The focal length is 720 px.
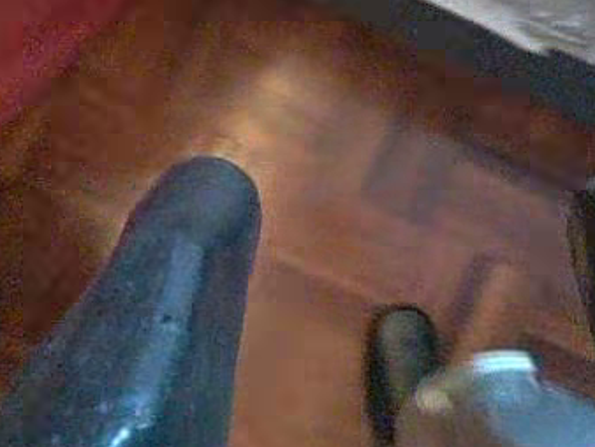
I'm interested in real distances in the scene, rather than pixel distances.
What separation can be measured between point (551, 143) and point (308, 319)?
11.42 inches

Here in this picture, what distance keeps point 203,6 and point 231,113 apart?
0.356 ft

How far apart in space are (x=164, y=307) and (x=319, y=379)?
0.635 m

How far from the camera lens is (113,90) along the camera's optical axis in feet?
2.260

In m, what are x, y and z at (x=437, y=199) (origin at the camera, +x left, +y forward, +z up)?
(-0.134, 0.677, 0.023)

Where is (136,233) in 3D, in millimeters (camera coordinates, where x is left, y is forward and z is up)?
(17, 78, -1)

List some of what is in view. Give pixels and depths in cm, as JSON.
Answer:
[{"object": "wooden floor", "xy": [324, 143], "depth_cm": 68.0}]

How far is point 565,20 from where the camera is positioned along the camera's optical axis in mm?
445

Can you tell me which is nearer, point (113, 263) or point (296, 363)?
point (113, 263)

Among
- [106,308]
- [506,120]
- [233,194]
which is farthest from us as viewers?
[506,120]

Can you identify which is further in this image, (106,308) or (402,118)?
(402,118)

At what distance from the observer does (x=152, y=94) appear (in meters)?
0.687

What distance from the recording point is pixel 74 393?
6.0cm

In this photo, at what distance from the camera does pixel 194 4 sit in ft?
2.236

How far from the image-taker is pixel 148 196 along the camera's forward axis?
9.0 cm

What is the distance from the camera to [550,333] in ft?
2.214

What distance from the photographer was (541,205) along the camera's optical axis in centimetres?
67.2

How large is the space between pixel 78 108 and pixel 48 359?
2.183ft
